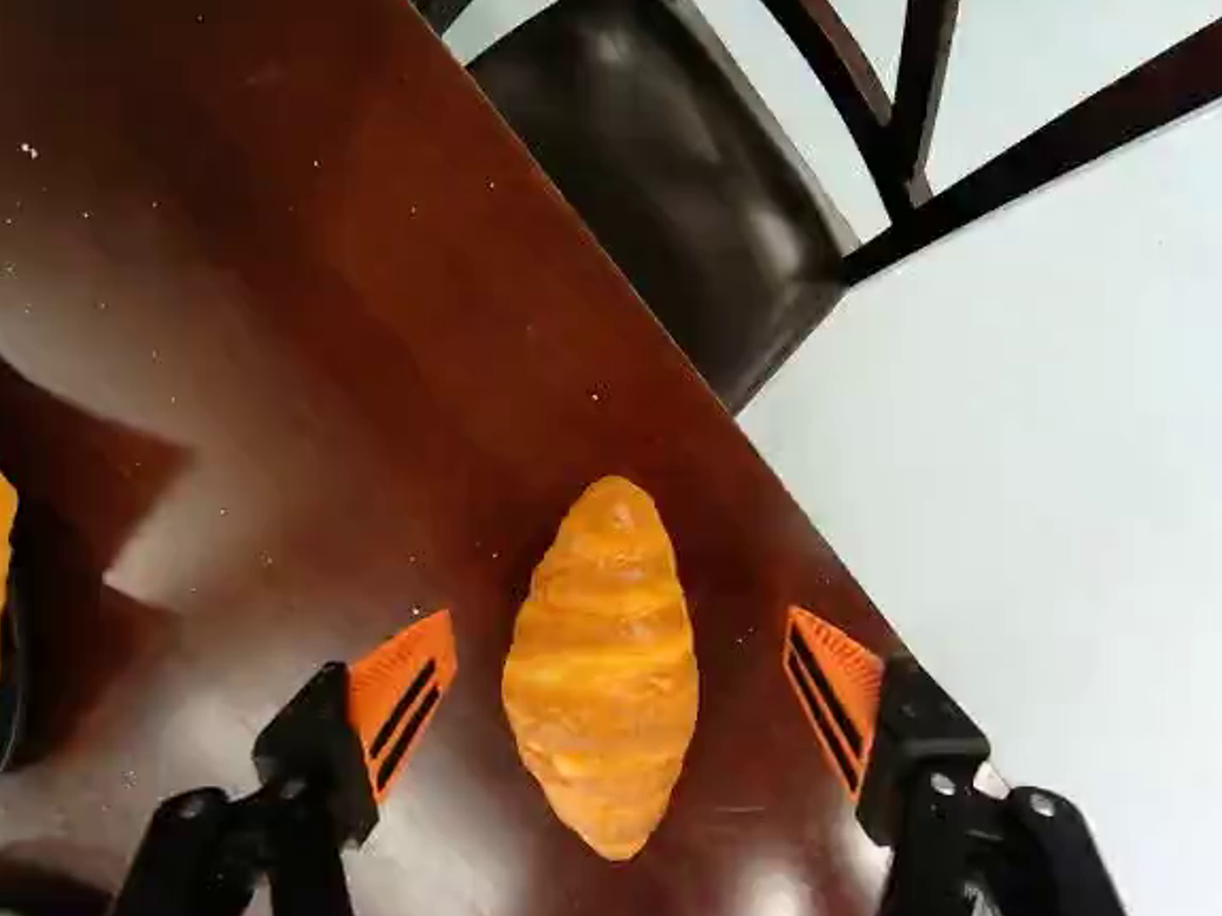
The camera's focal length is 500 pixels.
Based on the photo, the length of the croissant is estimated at 11.6 cm.
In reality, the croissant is 6.3 cm wide.
